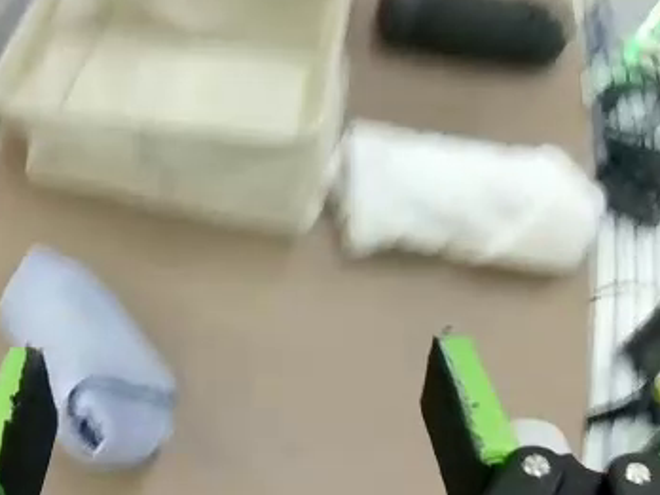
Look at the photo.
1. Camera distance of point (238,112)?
About 65.4 cm.
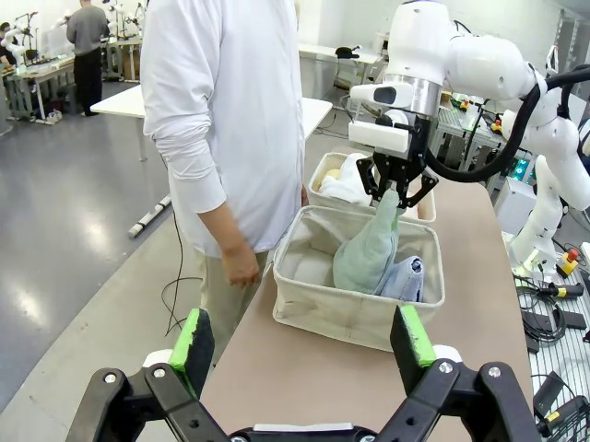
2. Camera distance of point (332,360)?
About 53.7 cm.
